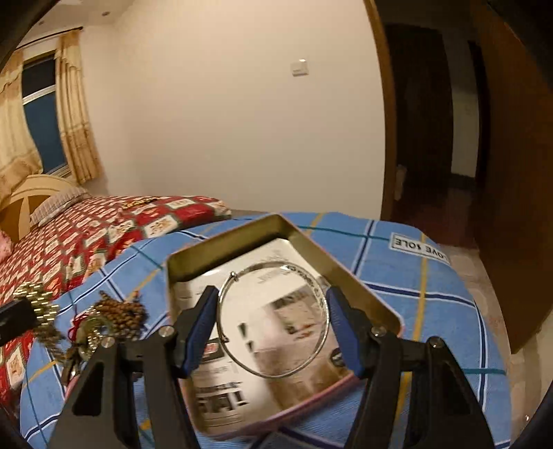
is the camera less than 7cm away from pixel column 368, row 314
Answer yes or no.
no
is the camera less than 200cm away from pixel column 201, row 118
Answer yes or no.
yes
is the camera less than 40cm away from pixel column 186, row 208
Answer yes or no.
no
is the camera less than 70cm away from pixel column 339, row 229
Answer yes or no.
yes
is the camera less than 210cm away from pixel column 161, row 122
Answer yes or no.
yes
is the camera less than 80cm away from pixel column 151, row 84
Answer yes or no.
no
